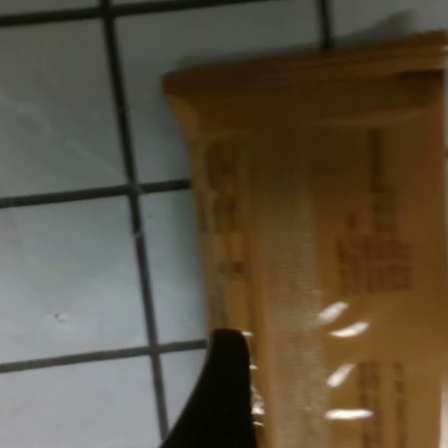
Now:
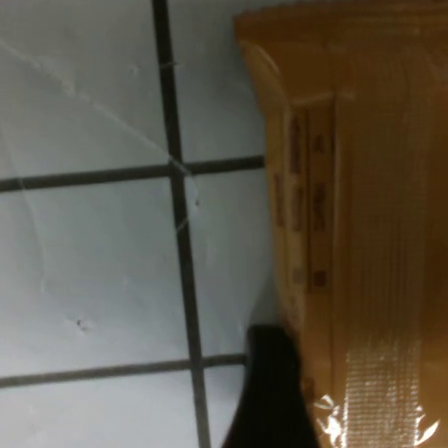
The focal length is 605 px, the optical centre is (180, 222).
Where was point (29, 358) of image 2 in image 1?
[15, 347]
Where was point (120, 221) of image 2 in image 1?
[88, 232]
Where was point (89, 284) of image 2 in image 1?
[64, 284]
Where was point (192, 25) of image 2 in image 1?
[141, 78]
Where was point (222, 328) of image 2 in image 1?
[173, 319]
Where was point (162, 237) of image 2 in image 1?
[122, 244]
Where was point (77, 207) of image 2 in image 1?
[54, 221]
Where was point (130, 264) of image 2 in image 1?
[97, 267]
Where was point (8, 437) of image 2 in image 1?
out of view
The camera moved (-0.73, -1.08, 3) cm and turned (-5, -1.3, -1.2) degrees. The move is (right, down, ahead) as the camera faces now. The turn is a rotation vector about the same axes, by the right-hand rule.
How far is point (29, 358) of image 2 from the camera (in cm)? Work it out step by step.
In image 1: (15, 347)
Lens distortion: small
With the camera's turn undone = (15, 347) rotated by (5, 1.3, 1.2) degrees = (30, 289)
Disparity in y = 289 − 358 = -69 px
Pixels from centre = 289 − 222 = 67 px
Depth = (focal length × move down − pixels from centre × move ahead) / disparity = (605 × (-1.08) − 67 × 3) / (-69) = (-653.4 − 201) / (-69) = -854.4 / (-69) = 12.4 cm
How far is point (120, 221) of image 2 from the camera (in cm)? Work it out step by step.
In image 1: (88, 232)
Lens distortion: small
With the camera's turn undone = (88, 232) rotated by (5, 1.3, 1.2) degrees = (102, 177)
Disparity in y = 177 − 221 = -44 px
Pixels from centre = 177 − 222 = -45 px
Depth = (focal length × move down − pixels from centre × move ahead) / disparity = (605 × (-1.08) − (-45) × 3) / (-44) = (-653.4 − (-135)) / (-44) = -518.4 / (-44) = 11.8 cm
